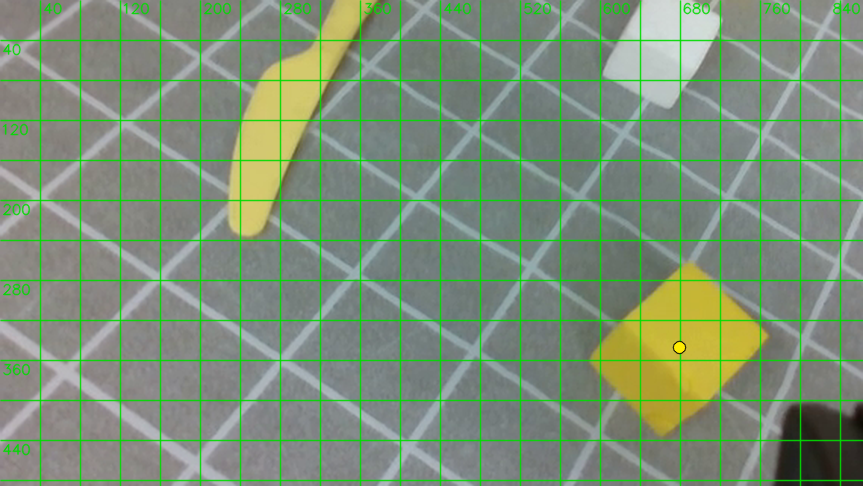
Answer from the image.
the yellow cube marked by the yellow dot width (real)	48 millimeters.
